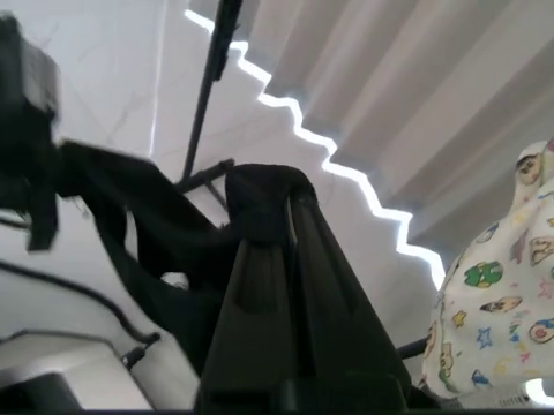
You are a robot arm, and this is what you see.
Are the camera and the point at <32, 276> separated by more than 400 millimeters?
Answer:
Yes.
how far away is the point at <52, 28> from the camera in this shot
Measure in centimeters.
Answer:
135.6 centimeters.
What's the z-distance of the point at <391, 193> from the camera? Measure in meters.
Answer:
1.314 meters.
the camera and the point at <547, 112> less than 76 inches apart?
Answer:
Yes.
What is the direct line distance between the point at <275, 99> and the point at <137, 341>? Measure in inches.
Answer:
40.4 inches.
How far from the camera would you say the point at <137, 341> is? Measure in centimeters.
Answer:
91.7 centimeters.
